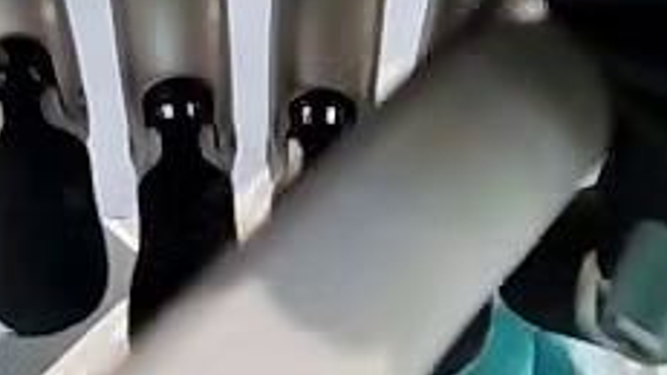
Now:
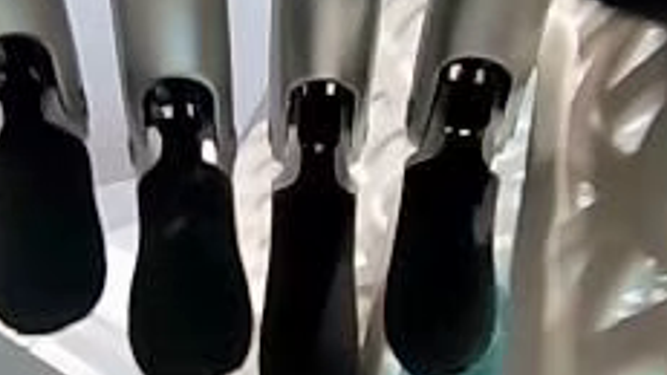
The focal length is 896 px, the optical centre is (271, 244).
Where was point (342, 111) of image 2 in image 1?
on the gripper
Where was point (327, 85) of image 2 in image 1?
on the gripper
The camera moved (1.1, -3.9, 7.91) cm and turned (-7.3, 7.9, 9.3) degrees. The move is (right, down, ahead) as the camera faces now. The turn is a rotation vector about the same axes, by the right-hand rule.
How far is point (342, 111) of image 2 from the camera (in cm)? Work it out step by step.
Match in image 1: it moves with the camera, so can't triangulate
Depth ≈ 12.3 cm
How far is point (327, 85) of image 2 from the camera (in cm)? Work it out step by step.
Match in image 1: it moves with the camera, so can't triangulate
Depth ≈ 12.0 cm
